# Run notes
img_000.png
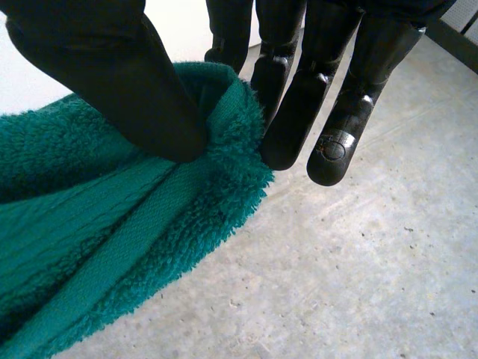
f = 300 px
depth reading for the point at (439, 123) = 1.008 m
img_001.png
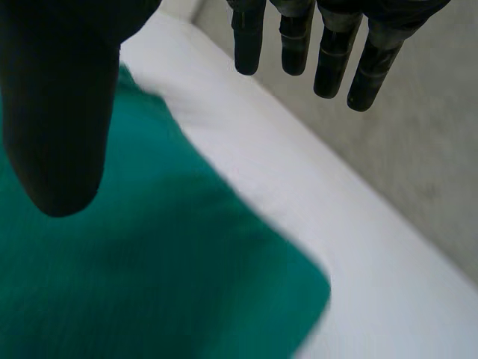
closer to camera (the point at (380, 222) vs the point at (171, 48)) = the point at (380, 222)
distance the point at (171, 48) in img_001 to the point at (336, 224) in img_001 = 0.461 m
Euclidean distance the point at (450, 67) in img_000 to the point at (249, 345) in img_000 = 1.246 m
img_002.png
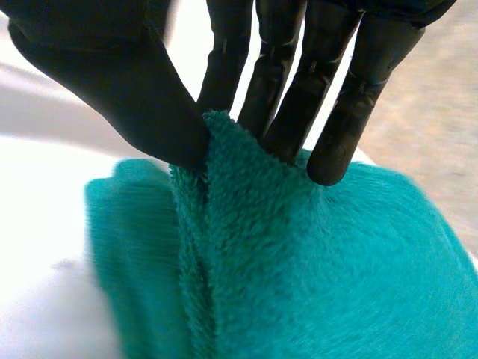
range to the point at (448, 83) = 0.627 m
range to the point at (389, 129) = 0.715 m
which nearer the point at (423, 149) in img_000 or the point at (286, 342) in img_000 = the point at (286, 342) in img_000
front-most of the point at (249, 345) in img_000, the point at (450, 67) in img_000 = the point at (249, 345) in img_000
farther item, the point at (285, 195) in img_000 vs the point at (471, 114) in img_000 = the point at (471, 114) in img_000
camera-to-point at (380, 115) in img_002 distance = 0.737 m
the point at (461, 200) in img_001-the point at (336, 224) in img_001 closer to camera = the point at (336, 224) in img_001
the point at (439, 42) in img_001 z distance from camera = 0.523 m
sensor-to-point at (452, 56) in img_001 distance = 0.513 m
